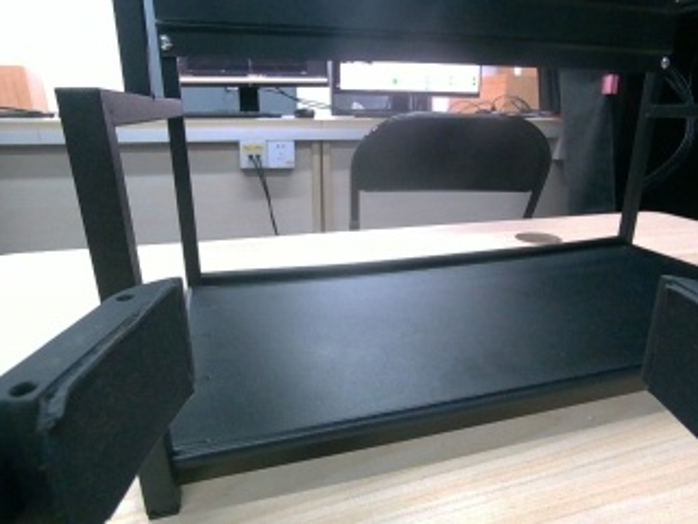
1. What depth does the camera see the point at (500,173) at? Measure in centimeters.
109.9
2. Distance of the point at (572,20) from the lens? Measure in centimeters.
33.7
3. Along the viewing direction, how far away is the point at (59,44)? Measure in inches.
113.6
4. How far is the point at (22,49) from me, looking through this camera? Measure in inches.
113.1
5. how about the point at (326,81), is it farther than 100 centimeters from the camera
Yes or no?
Yes
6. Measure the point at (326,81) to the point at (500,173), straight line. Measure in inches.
39.5
